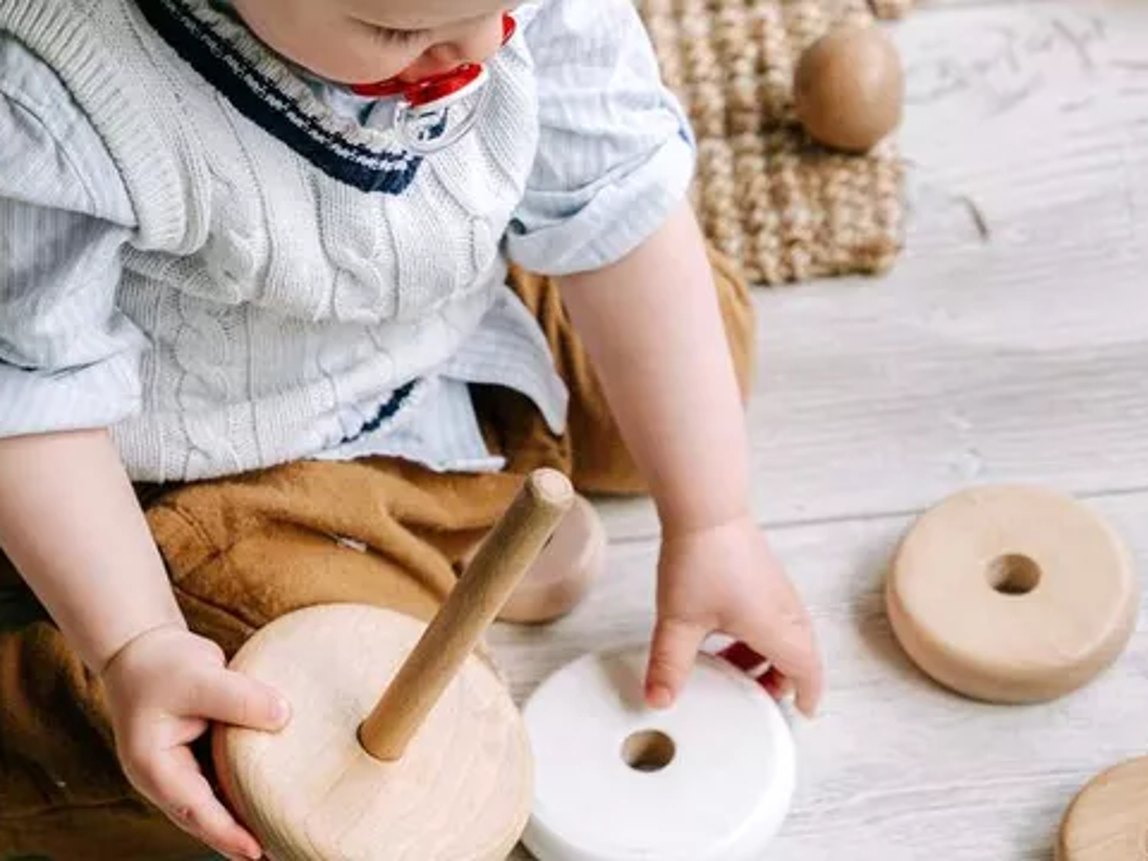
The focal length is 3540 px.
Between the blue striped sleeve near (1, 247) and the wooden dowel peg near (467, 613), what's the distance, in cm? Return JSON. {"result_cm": 18.2}
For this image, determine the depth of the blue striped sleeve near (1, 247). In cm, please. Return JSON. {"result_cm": 106.9}
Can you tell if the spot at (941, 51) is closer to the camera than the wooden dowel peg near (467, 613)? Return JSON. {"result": false}
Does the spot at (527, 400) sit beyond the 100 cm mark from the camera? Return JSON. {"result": true}
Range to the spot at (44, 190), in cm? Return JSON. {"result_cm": 104.9}
